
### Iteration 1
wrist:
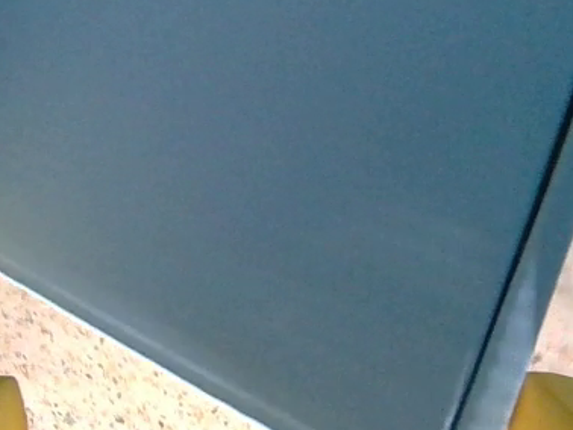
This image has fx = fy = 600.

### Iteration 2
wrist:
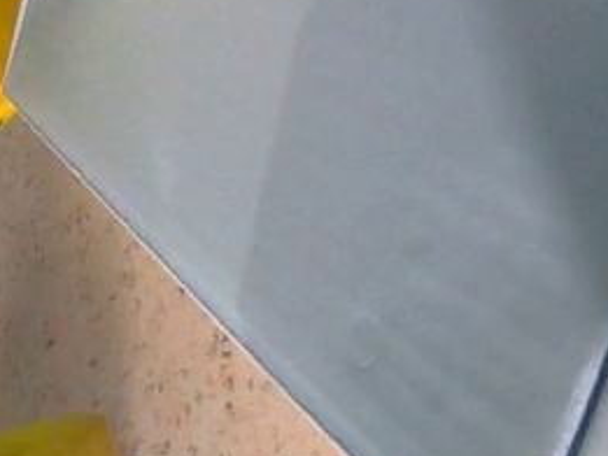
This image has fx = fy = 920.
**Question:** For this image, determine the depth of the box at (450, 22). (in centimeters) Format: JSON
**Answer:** {"answer_cm": 10.1}

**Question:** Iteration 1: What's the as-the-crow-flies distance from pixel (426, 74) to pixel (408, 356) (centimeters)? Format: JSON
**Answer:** {"answer_cm": 4.4}

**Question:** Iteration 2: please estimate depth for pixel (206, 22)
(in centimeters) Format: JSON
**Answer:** {"answer_cm": 15.0}

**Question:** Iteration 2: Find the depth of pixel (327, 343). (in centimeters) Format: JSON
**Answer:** {"answer_cm": 11.5}

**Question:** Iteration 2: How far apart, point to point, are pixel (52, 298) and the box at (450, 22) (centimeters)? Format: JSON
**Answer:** {"answer_cm": 20.3}

